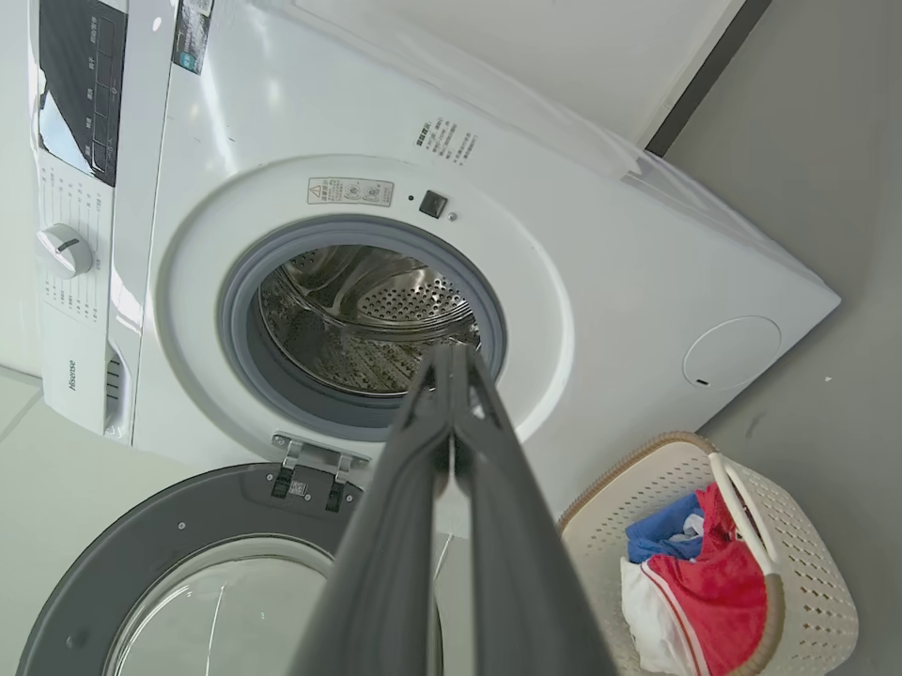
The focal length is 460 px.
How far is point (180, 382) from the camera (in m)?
0.580
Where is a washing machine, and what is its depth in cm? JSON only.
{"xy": [329, 205], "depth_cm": 45.6}
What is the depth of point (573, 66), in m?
0.890
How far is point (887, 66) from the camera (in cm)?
56.7
